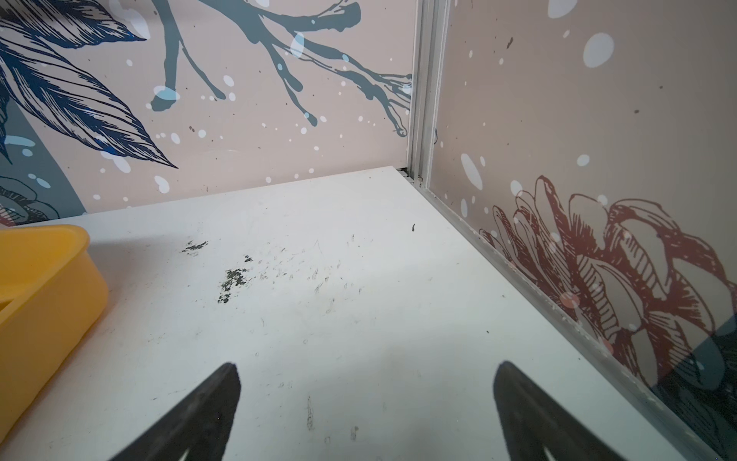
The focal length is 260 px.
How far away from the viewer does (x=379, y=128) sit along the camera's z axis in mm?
494

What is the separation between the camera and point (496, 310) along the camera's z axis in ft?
0.811

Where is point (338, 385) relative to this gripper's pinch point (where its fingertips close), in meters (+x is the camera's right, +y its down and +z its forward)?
(-0.022, 0.061, 0.101)

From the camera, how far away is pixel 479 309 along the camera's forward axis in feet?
0.815

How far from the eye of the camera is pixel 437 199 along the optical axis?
51.1 cm

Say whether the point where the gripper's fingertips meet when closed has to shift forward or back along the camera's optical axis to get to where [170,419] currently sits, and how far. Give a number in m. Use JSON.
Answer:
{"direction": "back", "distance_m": 0.028}

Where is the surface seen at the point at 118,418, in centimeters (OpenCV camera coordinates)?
(-17.4, 12.5, 18.1)

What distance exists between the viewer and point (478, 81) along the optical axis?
1.152 feet

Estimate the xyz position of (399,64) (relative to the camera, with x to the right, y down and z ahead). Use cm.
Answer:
(5.6, -26.3, 44.7)

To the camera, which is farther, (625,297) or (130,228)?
(130,228)

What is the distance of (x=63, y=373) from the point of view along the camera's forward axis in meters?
0.205

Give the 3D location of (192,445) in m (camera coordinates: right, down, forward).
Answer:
(-0.049, 0.057, 0.072)

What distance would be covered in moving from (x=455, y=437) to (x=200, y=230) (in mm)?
366

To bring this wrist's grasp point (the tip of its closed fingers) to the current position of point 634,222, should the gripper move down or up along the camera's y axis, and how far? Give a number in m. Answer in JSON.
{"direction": "up", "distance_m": 0.054}

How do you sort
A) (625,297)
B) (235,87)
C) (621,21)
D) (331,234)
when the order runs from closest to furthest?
1. (621,21)
2. (625,297)
3. (331,234)
4. (235,87)

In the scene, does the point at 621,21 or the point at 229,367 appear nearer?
the point at 229,367

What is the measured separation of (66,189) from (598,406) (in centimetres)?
67.3

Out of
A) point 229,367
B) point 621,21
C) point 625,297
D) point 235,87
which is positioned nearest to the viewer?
point 229,367

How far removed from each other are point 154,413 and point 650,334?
1.309 feet

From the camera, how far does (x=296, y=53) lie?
39.8 cm

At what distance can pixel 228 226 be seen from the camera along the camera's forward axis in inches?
14.37

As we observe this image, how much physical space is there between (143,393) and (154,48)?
39.4 cm

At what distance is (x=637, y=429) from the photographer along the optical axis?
17.2 centimetres

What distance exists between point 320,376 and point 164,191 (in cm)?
41.2

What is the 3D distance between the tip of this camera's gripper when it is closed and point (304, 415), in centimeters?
12.1

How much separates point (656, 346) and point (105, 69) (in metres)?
0.676

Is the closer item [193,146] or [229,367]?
[229,367]
